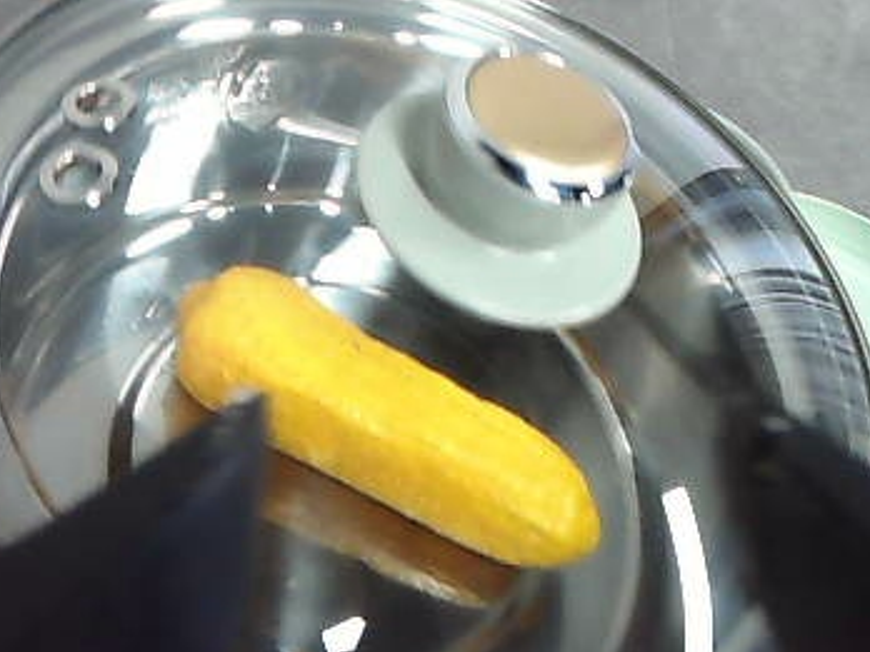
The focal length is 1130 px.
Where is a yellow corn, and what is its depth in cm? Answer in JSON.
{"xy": [271, 348], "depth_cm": 31.2}
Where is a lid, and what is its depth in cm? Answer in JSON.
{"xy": [383, 128], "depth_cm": 26.7}
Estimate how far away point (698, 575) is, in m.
0.104
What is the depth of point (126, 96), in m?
0.305
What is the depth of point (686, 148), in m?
0.357
